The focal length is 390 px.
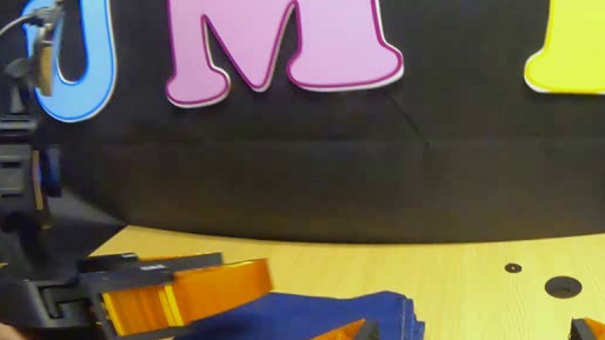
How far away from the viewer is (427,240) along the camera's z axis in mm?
599

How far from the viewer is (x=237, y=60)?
0.511 meters

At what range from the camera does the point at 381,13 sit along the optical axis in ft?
1.359

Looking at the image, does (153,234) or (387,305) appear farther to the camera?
(153,234)

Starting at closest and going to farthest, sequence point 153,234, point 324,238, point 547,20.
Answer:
point 547,20 → point 324,238 → point 153,234

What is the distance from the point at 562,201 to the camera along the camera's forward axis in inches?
18.22

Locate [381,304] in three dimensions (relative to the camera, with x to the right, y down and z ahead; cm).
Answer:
(9.6, 20.8, 48.0)

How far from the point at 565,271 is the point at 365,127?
0.382 metres

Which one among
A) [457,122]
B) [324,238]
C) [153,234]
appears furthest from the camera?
[153,234]

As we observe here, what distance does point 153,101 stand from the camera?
0.599 metres

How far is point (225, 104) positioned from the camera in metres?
0.556

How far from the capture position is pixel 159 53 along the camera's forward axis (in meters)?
0.548

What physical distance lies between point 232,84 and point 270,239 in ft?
1.189

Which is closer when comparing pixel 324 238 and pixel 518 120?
pixel 518 120

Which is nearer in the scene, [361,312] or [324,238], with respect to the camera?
[361,312]

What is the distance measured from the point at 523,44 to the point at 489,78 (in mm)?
66

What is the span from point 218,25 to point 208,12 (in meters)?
0.028

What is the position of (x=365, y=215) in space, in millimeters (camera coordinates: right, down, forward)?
(101, 85, 610)

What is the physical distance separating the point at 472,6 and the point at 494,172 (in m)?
0.263

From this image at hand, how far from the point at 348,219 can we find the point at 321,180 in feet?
0.317

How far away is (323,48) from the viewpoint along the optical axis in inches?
18.13

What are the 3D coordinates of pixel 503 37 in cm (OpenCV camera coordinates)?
(22.6, -18.4, 37.5)

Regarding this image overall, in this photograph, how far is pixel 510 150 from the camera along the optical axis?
44.8cm
